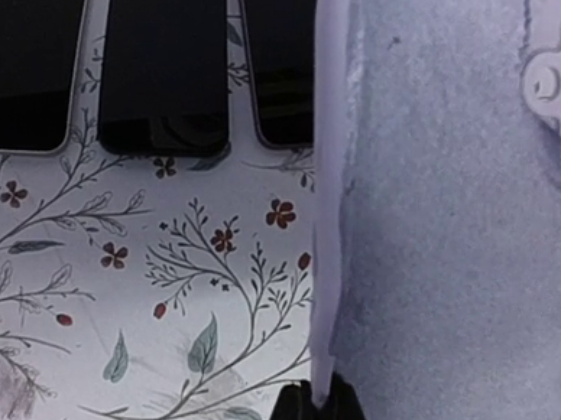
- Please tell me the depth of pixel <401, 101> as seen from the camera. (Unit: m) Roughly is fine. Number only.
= 0.07
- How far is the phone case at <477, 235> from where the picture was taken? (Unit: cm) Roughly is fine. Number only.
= 8
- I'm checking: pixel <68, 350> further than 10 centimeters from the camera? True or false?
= true
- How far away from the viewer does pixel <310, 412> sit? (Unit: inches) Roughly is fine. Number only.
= 3
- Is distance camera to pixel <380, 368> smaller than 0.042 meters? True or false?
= false
